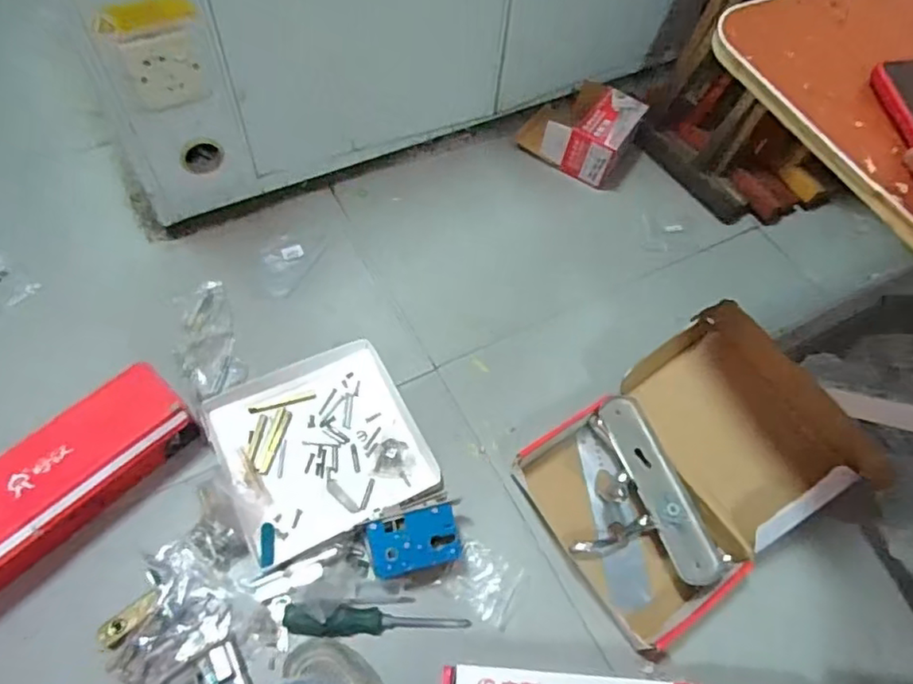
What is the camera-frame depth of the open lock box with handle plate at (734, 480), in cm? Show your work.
Edges: (574, 567), (817, 382)
True size across the line of sight ≈ 34.7 cm
Size in the image = √((817 - 574)² + (567 - 382)²) = 305 px
Focal length ≈ 610 px
Depth = focal length · true size / size in the image = 610 · 34.7 / 305 = 69.4 cm
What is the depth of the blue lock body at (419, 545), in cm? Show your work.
Edges: (368, 554), (459, 529)
True size across the line of sight ≈ 10.1 cm
Size in the image = √((459 - 368)² + (554 - 529)²) = 94 px
Depth = focal length · true size / size in the image = 610 · 10.1 / 94 = 65.5 cm
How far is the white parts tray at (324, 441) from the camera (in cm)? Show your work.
Edges: (233, 506), (414, 419)
True size across the line of sight ≈ 24.4 cm
Size in the image = √((414 - 233)² + (506 - 419)²) = 201 px
Depth = focal length · true size / size in the image = 610 · 24.4 / 201 = 74.0 cm
